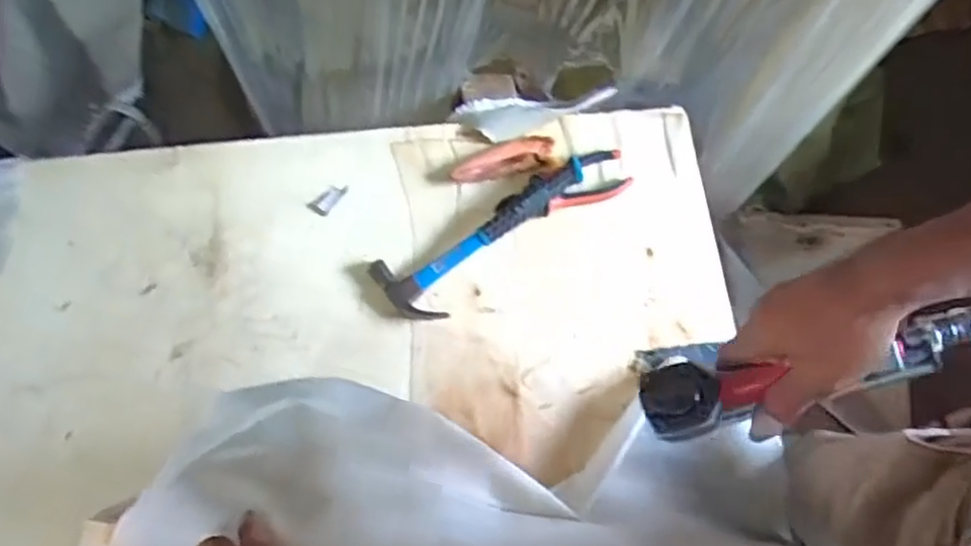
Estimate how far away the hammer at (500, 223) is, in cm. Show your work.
Edge pixels: (371, 277), (585, 164)
Real size across the line of sight ≈ 28.0 cm
Size in the image = √((585 − 371)² + (277 − 164)²) = 242 px
Focal length ≈ 670 px
Distance = focal length × real size ÷ size in the image = 670 × 28.0 ÷ 242 = 77.5 cm
